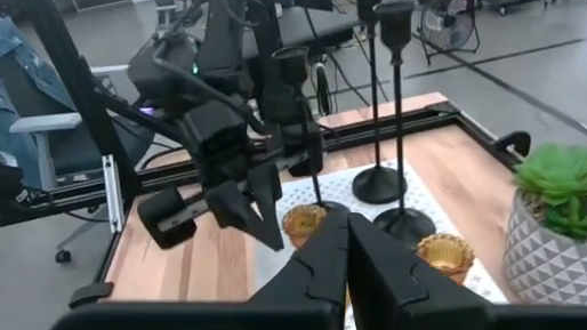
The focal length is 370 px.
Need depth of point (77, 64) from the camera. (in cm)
~66.5 cm
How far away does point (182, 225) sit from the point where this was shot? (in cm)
~35.8 cm
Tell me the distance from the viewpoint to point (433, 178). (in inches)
~27.1 in
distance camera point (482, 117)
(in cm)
~261.3 cm
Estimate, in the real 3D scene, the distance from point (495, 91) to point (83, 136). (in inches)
~112.4 in
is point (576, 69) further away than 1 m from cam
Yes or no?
yes
